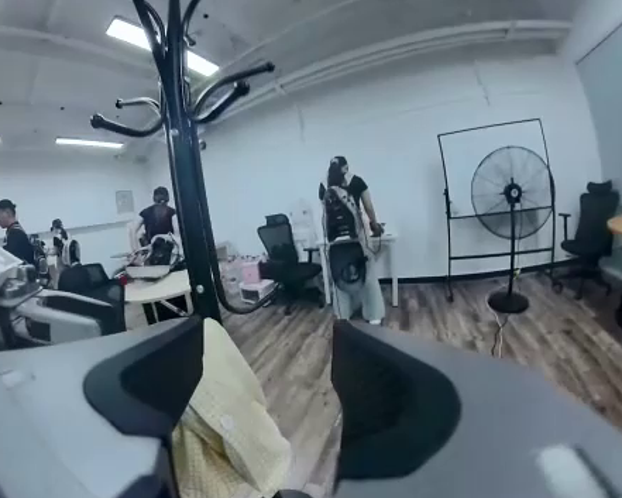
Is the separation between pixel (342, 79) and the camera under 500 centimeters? yep
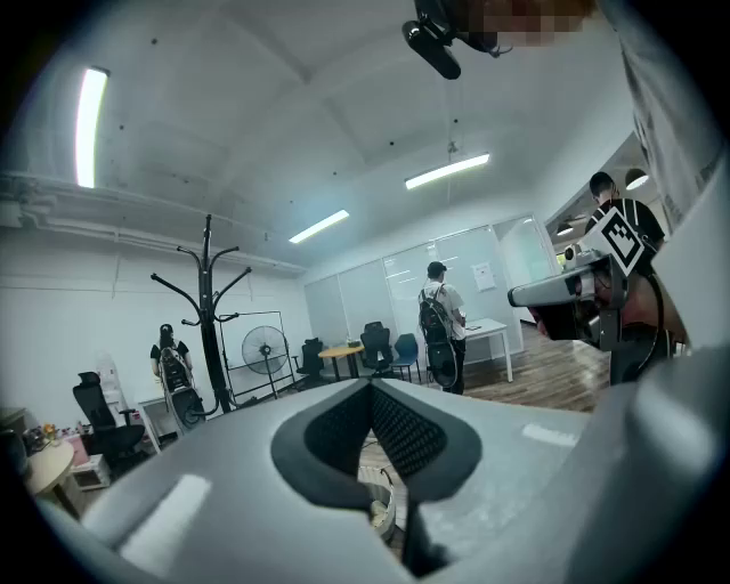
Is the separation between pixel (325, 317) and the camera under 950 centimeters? yep
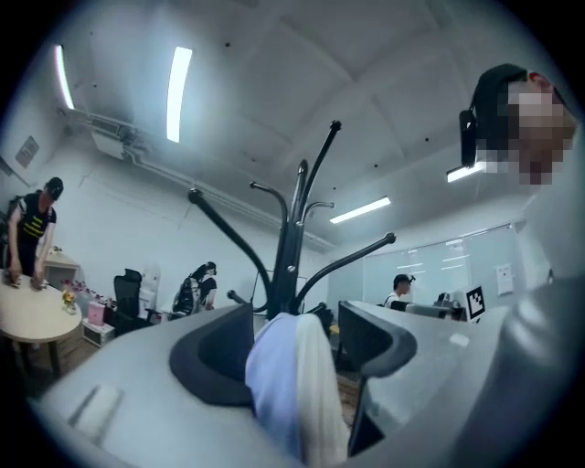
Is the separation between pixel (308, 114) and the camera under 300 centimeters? yep
